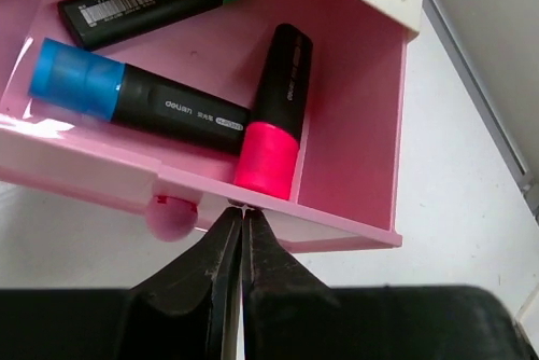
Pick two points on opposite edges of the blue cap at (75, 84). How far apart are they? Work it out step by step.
Real size ≈ 2.4 cm
Edge pixels: (68, 108), (86, 51)
Size in the image = √((86 - 68)² + (108 - 51)²) = 60 px
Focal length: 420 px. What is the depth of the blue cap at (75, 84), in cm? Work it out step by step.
Distance = focal length × real size / size in the image = 420 × 2.4 / 60 = 16.8 cm
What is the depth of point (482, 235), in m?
0.41
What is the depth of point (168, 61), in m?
0.20
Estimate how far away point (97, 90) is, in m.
0.17
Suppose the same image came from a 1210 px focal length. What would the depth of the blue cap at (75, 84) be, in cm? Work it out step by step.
Distance = focal length × real size / size in the image = 1210 × 2.4 / 60 = 48.4 cm
